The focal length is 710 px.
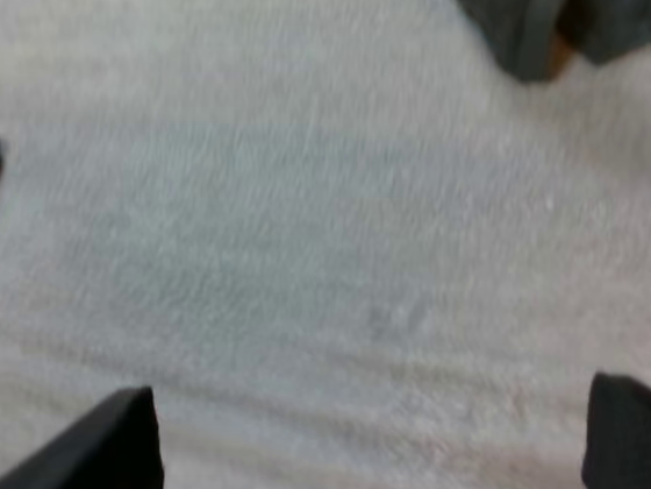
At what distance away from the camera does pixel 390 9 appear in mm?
498

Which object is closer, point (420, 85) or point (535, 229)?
point (535, 229)

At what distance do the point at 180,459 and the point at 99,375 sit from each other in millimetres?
82

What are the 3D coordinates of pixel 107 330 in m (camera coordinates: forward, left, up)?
(0.452, 0.139, -0.055)

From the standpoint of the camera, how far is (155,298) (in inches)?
17.79

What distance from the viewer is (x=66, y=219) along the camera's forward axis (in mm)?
504

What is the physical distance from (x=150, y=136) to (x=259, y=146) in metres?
0.089

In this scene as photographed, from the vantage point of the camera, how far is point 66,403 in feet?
1.436

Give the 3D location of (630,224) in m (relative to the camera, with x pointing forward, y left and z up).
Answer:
(0.380, -0.162, 0.011)

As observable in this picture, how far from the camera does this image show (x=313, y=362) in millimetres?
400

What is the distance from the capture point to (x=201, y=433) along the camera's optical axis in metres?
0.402

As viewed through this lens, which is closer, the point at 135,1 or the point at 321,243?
the point at 321,243

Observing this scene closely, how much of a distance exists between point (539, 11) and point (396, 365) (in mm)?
206

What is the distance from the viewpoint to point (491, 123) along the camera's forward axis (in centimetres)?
43.3

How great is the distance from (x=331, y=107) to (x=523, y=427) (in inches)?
9.46

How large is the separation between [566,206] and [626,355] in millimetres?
89

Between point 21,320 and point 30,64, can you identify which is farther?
point 30,64

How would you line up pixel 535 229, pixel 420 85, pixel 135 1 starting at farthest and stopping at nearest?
pixel 135 1
pixel 420 85
pixel 535 229

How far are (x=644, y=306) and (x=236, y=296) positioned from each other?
22.8cm

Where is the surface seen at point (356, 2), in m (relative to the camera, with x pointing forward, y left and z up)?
(0.510, -0.022, 0.171)

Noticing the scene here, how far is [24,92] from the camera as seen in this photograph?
57.7 centimetres

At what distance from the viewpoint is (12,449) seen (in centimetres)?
43.5

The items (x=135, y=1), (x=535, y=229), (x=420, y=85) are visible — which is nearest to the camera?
(x=535, y=229)
